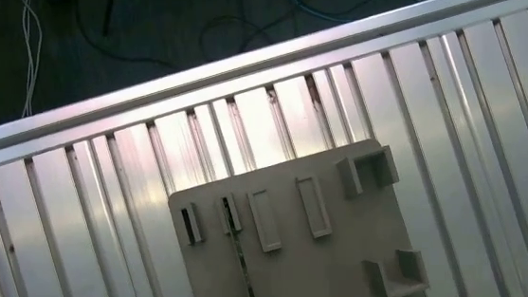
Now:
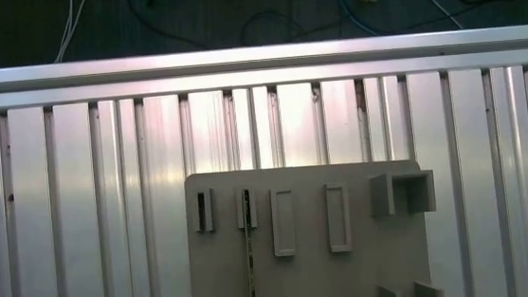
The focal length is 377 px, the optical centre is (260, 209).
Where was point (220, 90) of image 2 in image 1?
[183, 110]
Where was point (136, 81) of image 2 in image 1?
[104, 118]
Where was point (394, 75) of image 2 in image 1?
[340, 64]
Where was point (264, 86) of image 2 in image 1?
[223, 99]
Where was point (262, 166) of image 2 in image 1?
[235, 172]
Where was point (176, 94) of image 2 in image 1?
[144, 122]
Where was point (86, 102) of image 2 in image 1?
[62, 146]
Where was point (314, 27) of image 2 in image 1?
[268, 24]
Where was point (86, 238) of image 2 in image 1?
[88, 271]
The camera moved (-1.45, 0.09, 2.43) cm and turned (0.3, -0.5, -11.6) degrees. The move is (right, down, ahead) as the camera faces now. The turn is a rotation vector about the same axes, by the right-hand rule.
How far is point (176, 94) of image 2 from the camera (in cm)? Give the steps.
Match in image 1: (144, 122)
Lens distortion: small
Corrected for the turn = (144, 122) rotated by (-0.3, 0.5, 11.6) degrees = (167, 103)
Disparity in x = 167 - 176 = -9 px, too small to triangulate
Depth by eye ≈ 33.4 cm
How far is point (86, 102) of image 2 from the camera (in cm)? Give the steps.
Match in image 1: (62, 146)
Lens distortion: small
Corrected for the turn = (62, 146) rotated by (-0.3, 0.5, 11.6) degrees = (83, 110)
Disparity in y = 110 - 102 = 8 px, too small to triangulate
Depth by eye ≈ 33.1 cm
